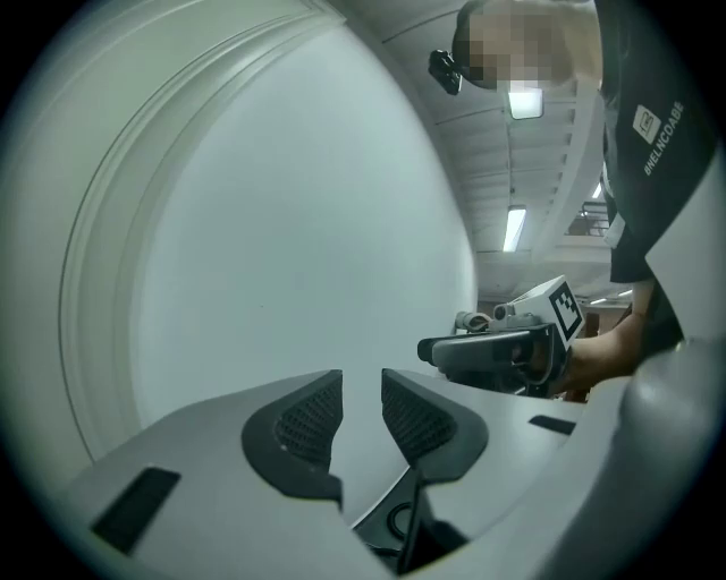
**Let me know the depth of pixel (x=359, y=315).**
38.8cm

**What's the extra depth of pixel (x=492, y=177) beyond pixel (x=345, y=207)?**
106.9cm

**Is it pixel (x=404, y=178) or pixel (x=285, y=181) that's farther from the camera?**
pixel (x=404, y=178)

